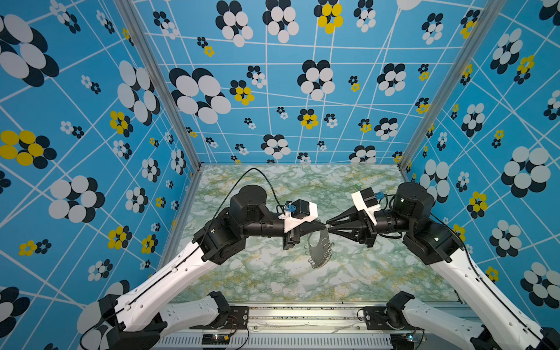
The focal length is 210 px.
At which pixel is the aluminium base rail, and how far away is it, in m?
(334, 328), 0.733 m
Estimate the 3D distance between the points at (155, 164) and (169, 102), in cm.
28.3
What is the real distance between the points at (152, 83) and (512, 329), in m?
1.241
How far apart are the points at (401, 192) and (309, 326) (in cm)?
56.9
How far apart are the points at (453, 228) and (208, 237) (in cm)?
96.7
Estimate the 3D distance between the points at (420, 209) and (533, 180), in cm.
44.8
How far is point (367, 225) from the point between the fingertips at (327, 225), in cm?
9.4
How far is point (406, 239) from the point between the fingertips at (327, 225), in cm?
17.4
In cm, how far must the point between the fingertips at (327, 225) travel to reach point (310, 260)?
17.9
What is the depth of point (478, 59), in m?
0.768
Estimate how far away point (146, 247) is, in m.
0.838
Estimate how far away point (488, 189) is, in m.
0.737
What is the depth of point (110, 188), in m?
0.666
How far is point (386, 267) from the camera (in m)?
0.862
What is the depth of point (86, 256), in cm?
58.6
